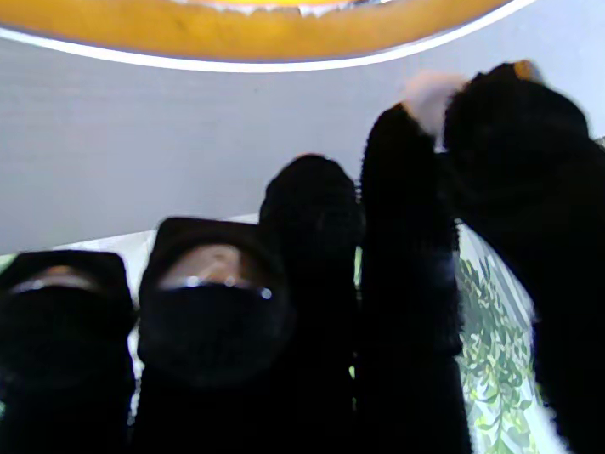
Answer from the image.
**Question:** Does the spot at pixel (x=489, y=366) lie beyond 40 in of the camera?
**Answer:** Nope

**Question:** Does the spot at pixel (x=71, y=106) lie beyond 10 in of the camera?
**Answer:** Nope

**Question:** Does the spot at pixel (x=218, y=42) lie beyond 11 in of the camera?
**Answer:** Nope

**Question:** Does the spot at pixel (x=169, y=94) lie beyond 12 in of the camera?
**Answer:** Nope

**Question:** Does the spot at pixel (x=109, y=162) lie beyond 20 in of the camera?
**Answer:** Nope

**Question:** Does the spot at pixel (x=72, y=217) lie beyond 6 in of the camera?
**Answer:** Yep

